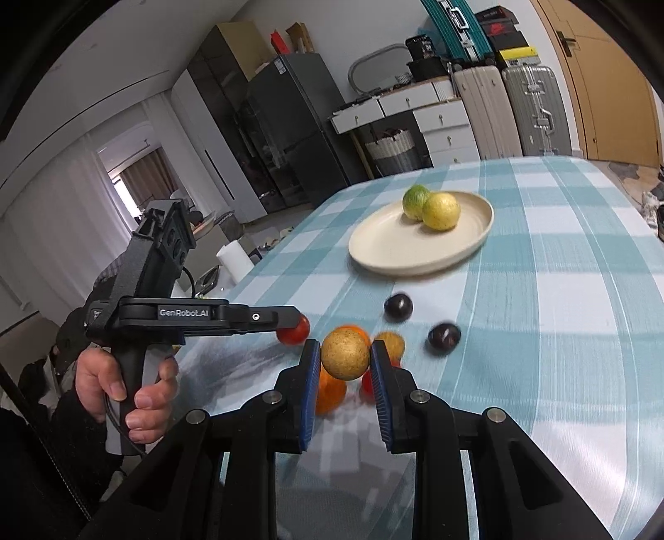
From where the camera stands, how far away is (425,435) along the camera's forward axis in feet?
0.200

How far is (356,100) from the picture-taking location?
4.876 feet

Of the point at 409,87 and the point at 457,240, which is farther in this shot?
the point at 409,87

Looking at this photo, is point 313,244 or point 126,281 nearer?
point 126,281

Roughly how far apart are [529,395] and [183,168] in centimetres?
374.1

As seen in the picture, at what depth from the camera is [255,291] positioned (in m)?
0.427

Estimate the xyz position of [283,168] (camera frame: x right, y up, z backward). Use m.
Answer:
(-0.618, 1.214, -2.335)

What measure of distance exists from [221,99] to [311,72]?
3.749ft

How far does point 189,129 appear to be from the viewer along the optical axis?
7.990 ft

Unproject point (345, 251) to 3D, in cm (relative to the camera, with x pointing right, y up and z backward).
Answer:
(0.1, 5.6, -39.3)

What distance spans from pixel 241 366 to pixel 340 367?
213mm

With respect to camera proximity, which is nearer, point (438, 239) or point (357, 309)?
point (357, 309)

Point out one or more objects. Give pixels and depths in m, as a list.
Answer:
- round tan fruit (345, 353): 0.115 m

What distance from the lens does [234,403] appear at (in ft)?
0.769

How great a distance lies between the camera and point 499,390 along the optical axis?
0.456 feet

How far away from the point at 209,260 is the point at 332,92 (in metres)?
1.777

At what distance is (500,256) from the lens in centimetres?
23.5

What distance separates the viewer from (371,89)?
64.84 inches
